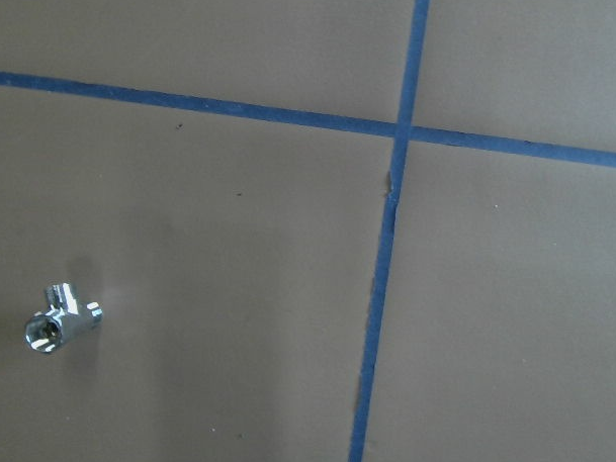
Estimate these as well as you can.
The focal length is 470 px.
**Question:** how far is the point at column 507, row 234 from the point at column 252, row 188 in real life
**Answer:** 18.6 cm

**Question:** Is the point at column 449, row 238 out past 20 cm from the camera?
**Answer:** Yes

**Question:** how far is it the point at column 212, row 228 to the point at column 565, row 166
**Answer:** 25.6 cm

**Question:** Tell me the distance between the camera and the point at column 252, row 188.
**Answer:** 33.9 cm

**Question:** depth of the point at column 565, row 166
**Answer:** 32.8 cm

**Question:** Compute the depth of the point at column 201, row 75 in camera coordinates.
**Answer:** 33.7 cm

